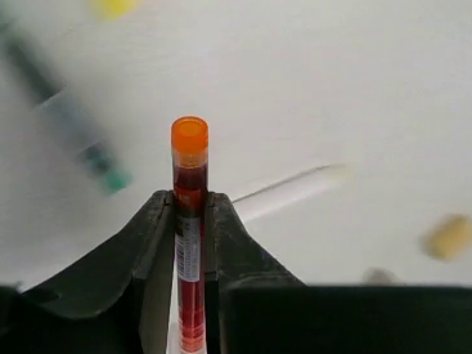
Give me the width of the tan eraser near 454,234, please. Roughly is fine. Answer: Approximately 1 inch.
